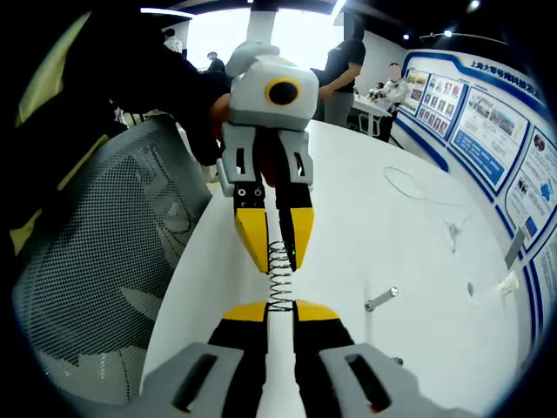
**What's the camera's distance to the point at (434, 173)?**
approximately 60.4 cm

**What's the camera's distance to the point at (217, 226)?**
approximately 25.9 cm

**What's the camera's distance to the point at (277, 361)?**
approximately 15.0 cm

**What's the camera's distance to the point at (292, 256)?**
approximately 13.1 cm

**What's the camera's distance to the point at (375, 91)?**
approximately 187.7 cm

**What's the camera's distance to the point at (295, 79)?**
approximately 10.8 cm

